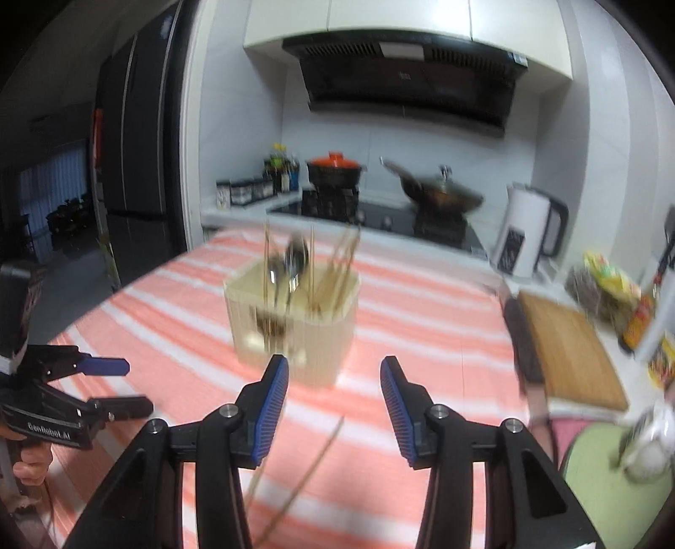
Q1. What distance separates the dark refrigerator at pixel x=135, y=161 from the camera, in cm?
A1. It's 80.7 centimeters away.

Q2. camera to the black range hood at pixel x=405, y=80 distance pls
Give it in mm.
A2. I'd say 733 millimeters.

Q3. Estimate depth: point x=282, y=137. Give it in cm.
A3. Around 117.9 centimeters.

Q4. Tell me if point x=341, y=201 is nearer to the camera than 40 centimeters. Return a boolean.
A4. false

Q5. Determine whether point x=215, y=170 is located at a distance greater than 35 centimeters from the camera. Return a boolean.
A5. true

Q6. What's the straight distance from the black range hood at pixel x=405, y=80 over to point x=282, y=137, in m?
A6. The distance is about 0.709 meters.

